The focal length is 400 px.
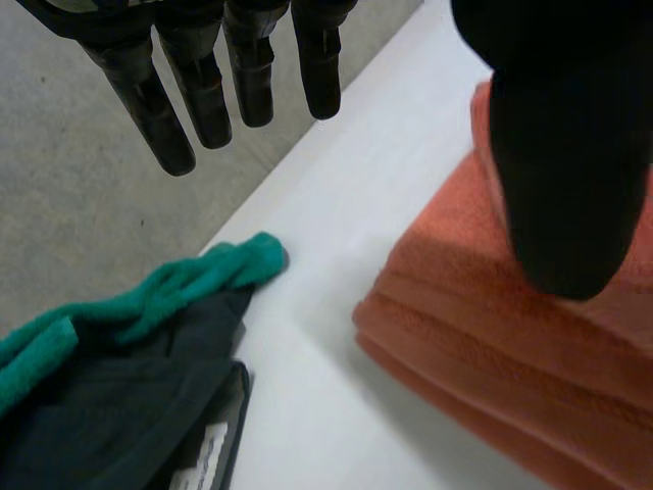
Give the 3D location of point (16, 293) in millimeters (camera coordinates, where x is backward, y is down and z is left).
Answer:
(-579, 66, 454)

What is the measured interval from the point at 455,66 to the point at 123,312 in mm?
399

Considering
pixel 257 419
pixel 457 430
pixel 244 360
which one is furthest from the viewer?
pixel 244 360

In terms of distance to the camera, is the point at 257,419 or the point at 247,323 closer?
the point at 257,419

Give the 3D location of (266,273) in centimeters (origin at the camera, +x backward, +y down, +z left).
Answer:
(-37.0, 2.3, 5.6)

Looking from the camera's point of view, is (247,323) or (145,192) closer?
(247,323)

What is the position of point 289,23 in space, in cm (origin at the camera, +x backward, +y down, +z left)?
(-65.6, -37.0, 6.3)

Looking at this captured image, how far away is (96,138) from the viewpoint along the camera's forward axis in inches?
22.83

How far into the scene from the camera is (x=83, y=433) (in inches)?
10.67

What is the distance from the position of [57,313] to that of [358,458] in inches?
9.95

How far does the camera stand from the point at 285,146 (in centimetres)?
69.8

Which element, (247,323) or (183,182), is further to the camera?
(183,182)

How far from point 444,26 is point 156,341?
0.53 metres

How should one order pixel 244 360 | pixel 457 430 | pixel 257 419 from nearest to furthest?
1. pixel 457 430
2. pixel 257 419
3. pixel 244 360

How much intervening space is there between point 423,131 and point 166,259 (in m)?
0.47

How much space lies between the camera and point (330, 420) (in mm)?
220

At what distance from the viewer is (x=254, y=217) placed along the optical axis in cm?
56.9

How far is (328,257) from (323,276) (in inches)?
0.82

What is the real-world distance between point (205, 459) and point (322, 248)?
0.18 metres

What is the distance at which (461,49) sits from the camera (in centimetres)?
43.6

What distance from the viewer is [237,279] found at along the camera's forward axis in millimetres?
370

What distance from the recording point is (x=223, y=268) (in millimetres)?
369

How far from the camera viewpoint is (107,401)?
0.943 feet
